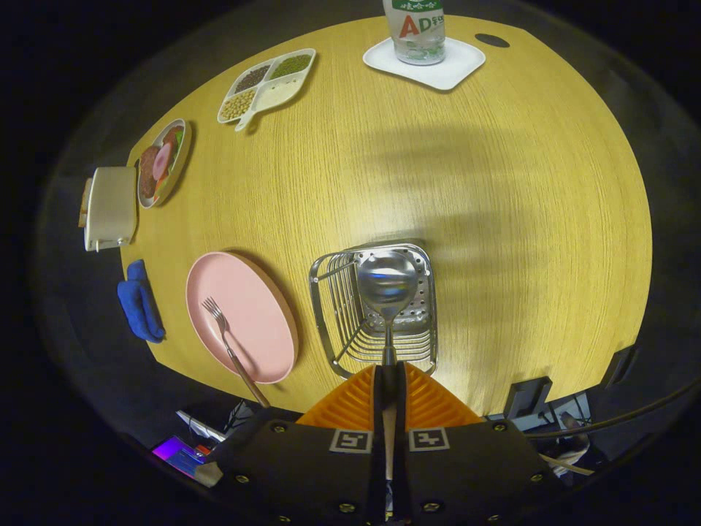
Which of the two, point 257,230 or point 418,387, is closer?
point 418,387

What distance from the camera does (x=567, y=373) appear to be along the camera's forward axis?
0.17 meters

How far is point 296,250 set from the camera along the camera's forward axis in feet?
0.87

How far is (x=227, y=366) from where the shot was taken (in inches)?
11.67

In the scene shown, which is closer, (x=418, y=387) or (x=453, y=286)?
(x=418, y=387)

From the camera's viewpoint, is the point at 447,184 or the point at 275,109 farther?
the point at 275,109

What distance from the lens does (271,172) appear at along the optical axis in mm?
266

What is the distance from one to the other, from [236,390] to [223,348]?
0.360ft

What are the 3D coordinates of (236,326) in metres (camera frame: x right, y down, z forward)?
(-0.165, 0.099, 0.304)

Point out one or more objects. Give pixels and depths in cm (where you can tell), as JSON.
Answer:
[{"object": "wire cutlery holder", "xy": [374, 310]}, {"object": "grained wooden tabletop", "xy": [502, 219], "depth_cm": 19.2}, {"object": "glossy metal spoon", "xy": [388, 281]}, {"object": "matt pink plate", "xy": [250, 310], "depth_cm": 29.0}, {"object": "fork", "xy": [228, 343], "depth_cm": 31.2}]

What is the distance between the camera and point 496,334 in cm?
20.1

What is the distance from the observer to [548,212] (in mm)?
173

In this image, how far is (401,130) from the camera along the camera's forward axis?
0.699 feet

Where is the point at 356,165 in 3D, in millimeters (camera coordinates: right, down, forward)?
(3, -118, 234)

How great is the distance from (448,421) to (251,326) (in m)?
0.28

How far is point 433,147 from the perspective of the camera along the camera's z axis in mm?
206

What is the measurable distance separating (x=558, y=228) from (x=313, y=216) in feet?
0.86

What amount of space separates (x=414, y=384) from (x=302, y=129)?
1.015ft
